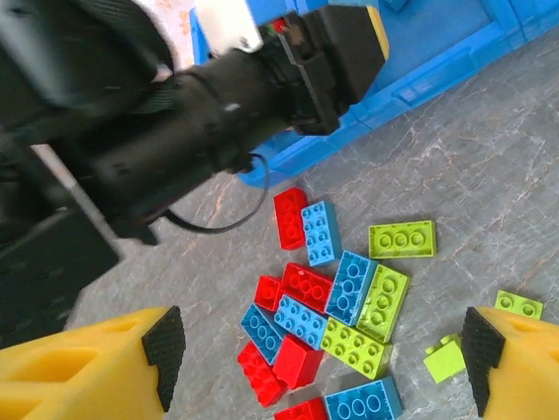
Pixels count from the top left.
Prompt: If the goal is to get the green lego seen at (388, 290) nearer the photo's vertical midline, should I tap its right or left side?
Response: right

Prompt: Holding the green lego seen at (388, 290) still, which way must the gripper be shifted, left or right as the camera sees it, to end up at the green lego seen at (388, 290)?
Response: right

